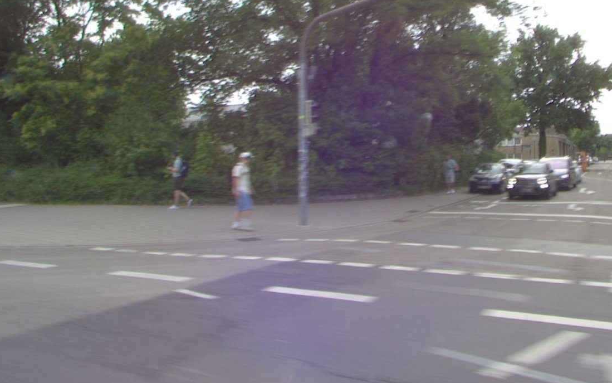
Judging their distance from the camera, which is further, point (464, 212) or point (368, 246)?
point (464, 212)

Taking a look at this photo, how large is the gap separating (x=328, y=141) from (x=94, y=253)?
39.9 feet

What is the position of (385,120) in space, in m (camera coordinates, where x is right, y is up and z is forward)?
(3.27, 2.77, 22.04)

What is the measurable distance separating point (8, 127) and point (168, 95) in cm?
721

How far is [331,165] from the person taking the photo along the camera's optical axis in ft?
70.1

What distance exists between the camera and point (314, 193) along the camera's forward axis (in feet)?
67.8

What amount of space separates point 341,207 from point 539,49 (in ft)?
200

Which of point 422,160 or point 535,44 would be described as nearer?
point 422,160

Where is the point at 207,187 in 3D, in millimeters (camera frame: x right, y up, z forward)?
(-3406, 168, 19445)

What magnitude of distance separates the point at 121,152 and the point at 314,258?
12632mm

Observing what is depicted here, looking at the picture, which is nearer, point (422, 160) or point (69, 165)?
point (69, 165)

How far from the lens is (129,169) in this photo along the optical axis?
19.9 m

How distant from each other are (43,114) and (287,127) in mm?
10171

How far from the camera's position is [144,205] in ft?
60.9

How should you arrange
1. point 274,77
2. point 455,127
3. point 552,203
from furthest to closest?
point 455,127 → point 274,77 → point 552,203

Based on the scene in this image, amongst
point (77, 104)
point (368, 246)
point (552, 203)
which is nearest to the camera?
point (368, 246)

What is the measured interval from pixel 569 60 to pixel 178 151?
187 feet

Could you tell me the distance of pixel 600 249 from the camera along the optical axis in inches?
380

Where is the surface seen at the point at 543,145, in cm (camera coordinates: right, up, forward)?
(3141, 579, 7005)

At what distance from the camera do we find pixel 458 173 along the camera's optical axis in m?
26.0

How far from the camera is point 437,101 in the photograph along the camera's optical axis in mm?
29377

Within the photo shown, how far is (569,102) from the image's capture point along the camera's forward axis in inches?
2892

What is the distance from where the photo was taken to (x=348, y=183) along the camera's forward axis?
21503 millimetres
